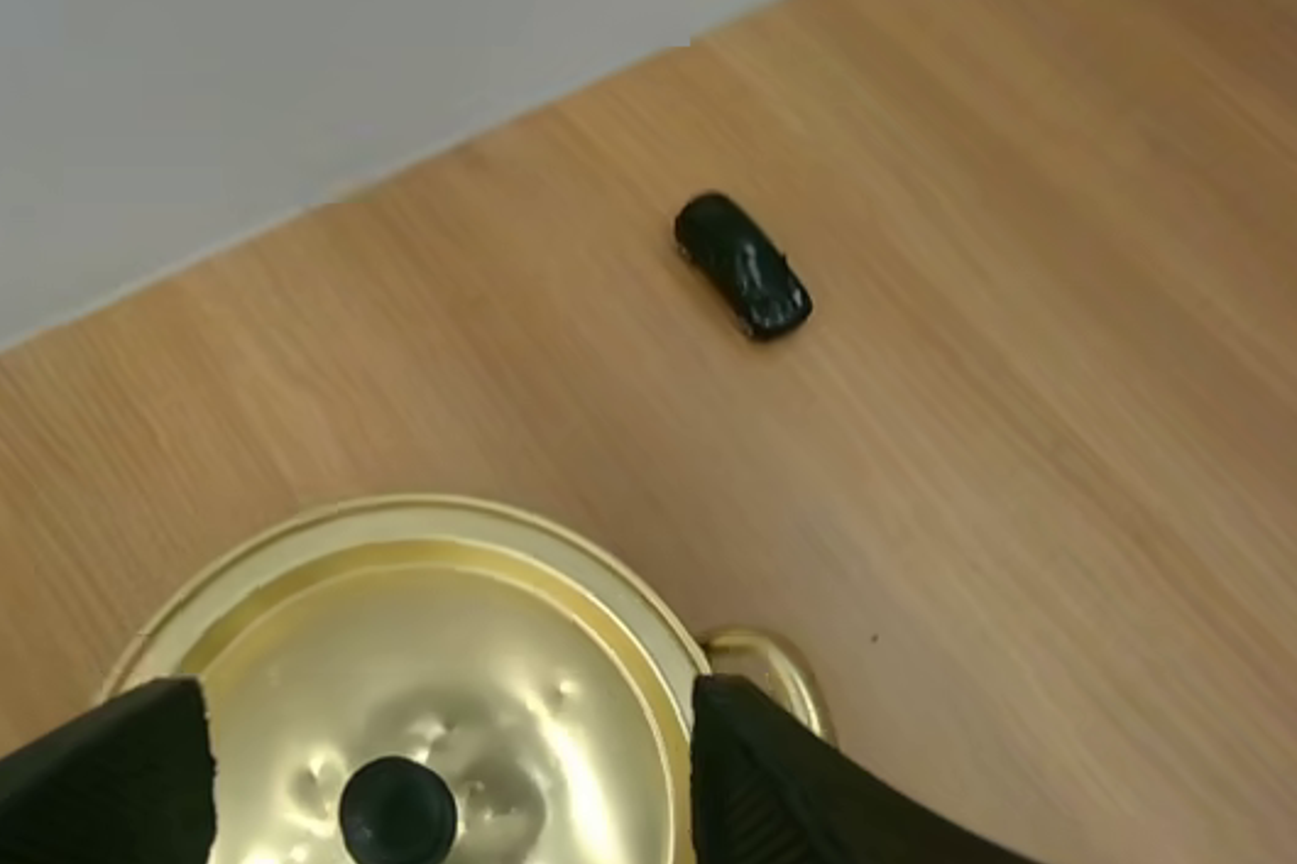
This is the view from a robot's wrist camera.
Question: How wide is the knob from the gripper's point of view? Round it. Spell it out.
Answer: One inch.

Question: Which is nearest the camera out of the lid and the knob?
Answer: The knob.

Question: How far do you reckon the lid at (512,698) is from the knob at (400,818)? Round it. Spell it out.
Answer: Two inches.

